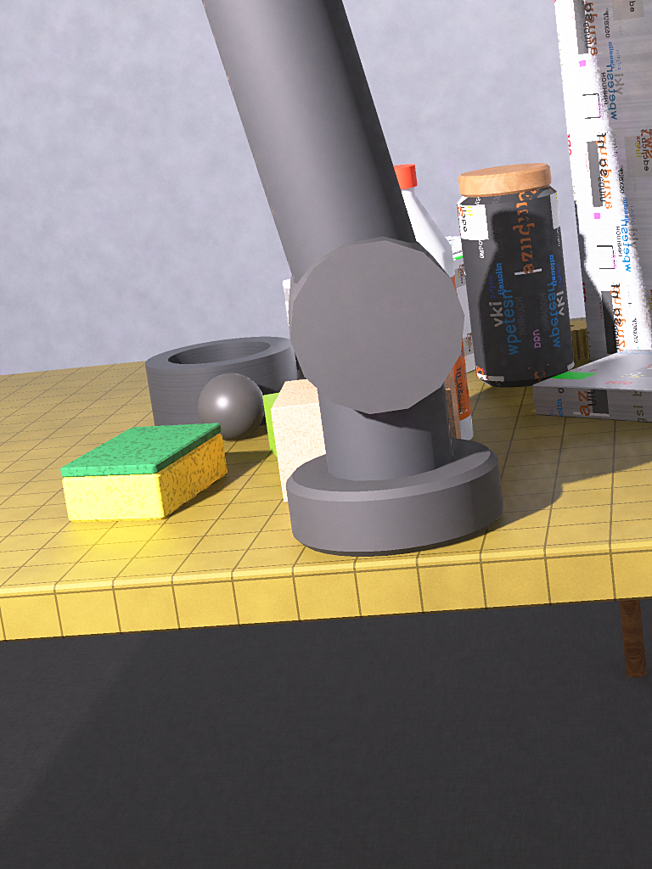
1. Camera-wise, the ball at (x=232, y=405) or the spot at (x=356, y=276), which is closer?
That would be the spot at (x=356, y=276).
2. Looking at this photo, is the sponge at (x=143, y=473) farther from the camera than the spot at (x=306, y=321)?
Yes
3. How far into the scene is the jar at (x=514, y=274), counting from the camera? Roughly is fine.
The camera is 1219 mm from the jar at (x=514, y=274).
4. What's the distance to the spot at (x=391, y=759) from the camera position? Roughly is fine.
About 2238 mm.
5. Which is the more faraway one, the spot at (x=232, y=17) or the spot at (x=357, y=716)?
The spot at (x=357, y=716) is further away.
